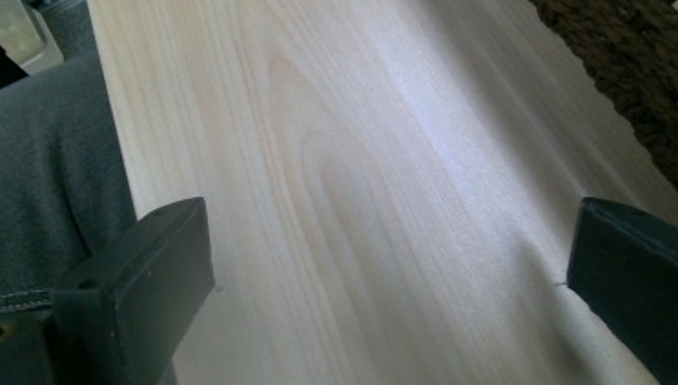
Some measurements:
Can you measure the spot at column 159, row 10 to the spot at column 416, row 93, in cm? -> 13 cm
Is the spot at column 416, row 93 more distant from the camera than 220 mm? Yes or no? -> No
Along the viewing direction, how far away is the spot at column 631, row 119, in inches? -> 5 in
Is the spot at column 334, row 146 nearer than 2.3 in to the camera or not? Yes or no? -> No
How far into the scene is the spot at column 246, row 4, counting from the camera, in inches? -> 7 in
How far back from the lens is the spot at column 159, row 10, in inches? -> 7 in
